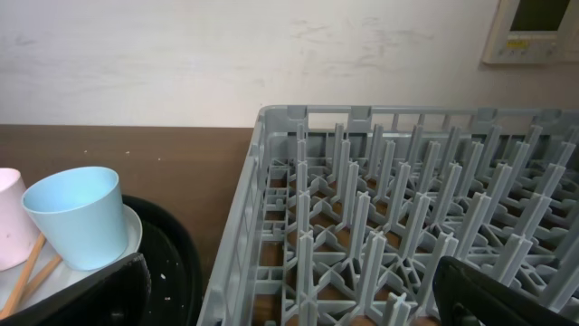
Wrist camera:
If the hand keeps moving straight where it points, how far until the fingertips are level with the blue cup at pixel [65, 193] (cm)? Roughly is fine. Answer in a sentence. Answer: The remaining forward travel before the fingers are even with the blue cup is 18 cm.
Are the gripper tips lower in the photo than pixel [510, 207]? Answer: Yes.
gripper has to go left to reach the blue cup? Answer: yes
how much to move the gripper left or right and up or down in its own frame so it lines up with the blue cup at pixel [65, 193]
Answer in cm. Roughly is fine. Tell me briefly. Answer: Shift 23 cm to the left and 8 cm down.
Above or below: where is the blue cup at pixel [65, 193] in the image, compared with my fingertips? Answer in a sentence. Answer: In the image, the blue cup at pixel [65, 193] is above the fingertips.
